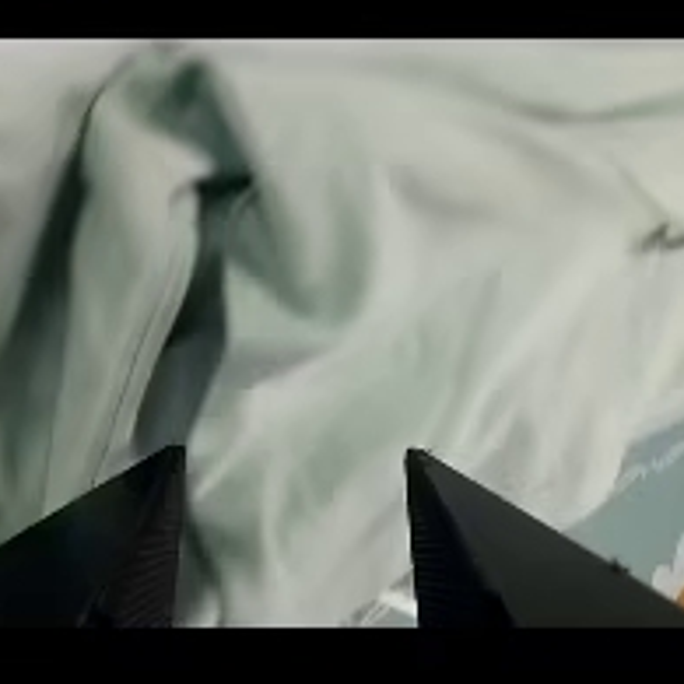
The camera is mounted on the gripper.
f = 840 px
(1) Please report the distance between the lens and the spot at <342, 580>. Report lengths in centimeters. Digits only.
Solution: 27.8
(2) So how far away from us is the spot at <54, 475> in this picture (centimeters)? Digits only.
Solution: 19.8
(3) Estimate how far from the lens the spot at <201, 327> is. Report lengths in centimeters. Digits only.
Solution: 21.2
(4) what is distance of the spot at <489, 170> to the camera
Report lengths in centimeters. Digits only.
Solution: 26.1
